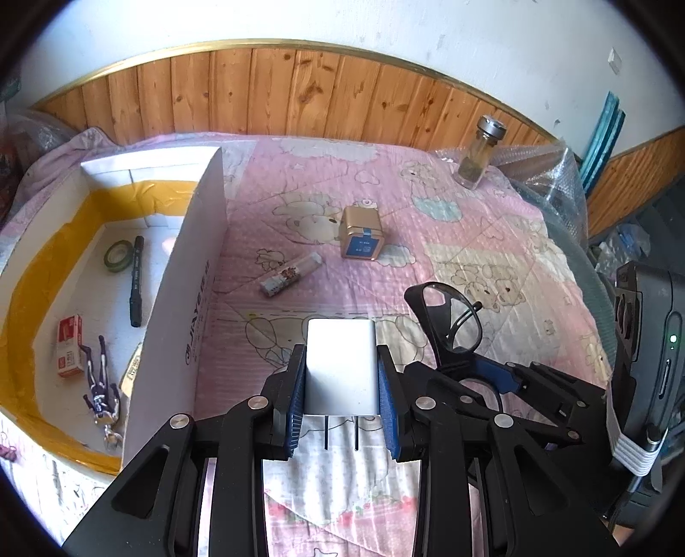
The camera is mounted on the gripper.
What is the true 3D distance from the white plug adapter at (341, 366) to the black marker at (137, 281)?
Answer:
My estimate is 0.28 m.
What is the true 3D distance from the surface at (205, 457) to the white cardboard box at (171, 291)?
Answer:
My estimate is 0.12 m.
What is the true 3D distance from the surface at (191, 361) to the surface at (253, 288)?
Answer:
My estimate is 0.11 m.
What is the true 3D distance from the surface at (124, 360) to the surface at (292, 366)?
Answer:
My estimate is 0.23 m.
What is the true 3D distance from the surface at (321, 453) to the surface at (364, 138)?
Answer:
My estimate is 0.64 m.
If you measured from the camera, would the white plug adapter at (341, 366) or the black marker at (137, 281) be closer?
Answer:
I'd say the white plug adapter.
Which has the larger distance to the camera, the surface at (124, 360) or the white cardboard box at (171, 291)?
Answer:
It's the surface at (124, 360).
